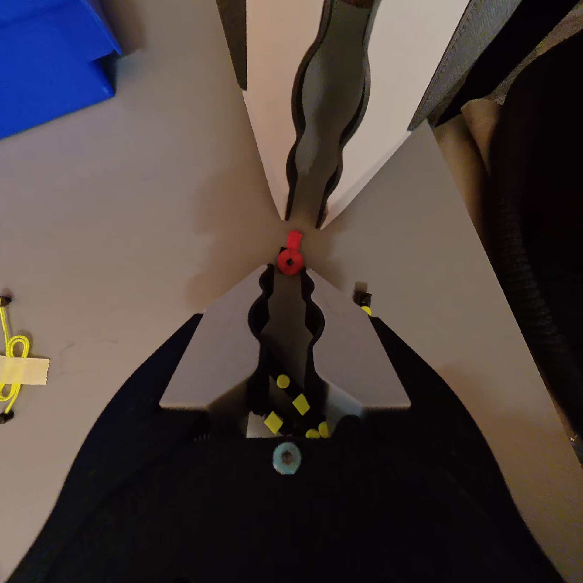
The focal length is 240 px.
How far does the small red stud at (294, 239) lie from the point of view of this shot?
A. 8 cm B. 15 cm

B.

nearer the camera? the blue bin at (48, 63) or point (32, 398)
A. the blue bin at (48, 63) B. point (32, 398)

A.

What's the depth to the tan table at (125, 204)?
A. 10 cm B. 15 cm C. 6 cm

B.

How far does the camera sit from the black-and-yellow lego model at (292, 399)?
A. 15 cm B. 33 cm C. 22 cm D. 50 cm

A.

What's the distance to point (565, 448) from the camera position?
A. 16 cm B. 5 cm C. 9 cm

A.

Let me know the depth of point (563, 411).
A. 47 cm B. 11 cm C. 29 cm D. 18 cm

D.

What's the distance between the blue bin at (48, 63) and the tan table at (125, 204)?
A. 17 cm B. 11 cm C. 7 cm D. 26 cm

C.

